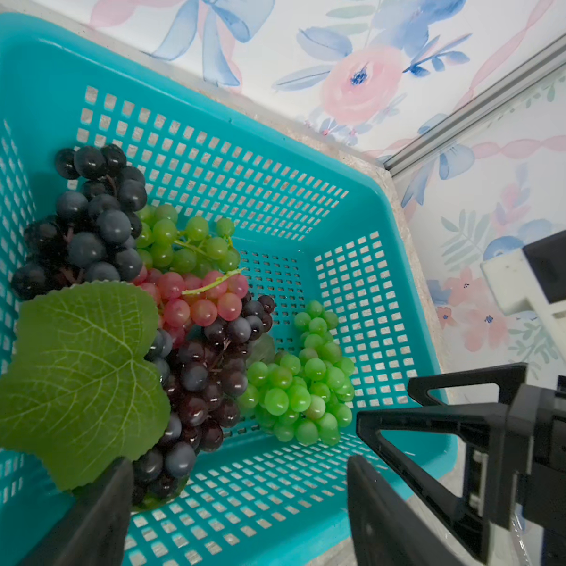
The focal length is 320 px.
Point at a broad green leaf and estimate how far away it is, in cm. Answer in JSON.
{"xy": [75, 373], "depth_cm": 11.9}
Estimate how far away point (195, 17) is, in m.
0.34
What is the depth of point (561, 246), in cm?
16.1
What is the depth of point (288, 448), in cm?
26.4
